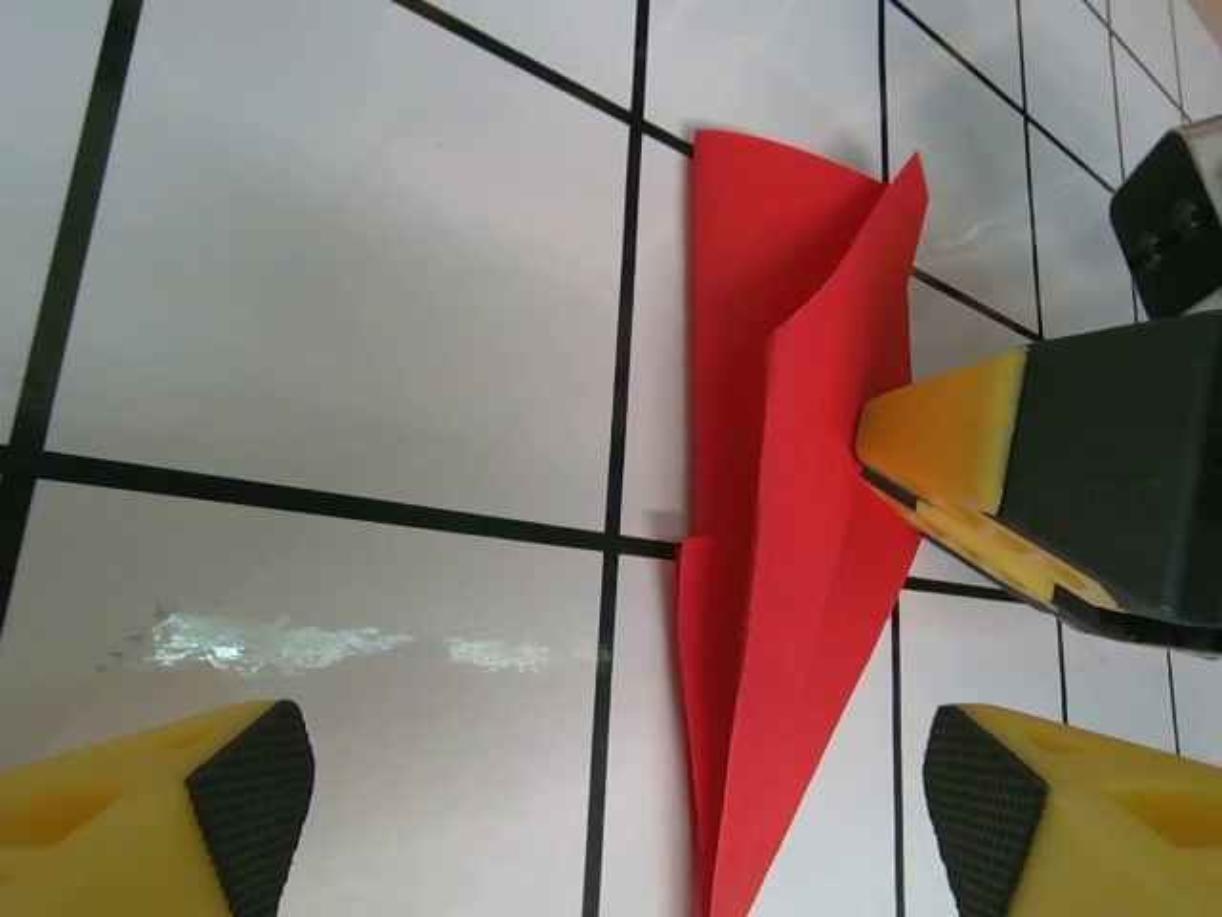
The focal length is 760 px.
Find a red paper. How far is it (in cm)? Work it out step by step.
Position in the image: (804, 249)
Opposite edges: (789, 823), (812, 156)
Apparent size = sqrt((812 - 789)^2 + (823 - 156)^2) = 667 px
Actual size ≈ 17.4 cm
Depth = focal length * actual size / apparent size = 760 * 17.4 / 667 = 19.8 cm
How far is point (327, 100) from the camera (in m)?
0.134
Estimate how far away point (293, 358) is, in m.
0.125
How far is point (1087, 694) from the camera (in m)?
0.274
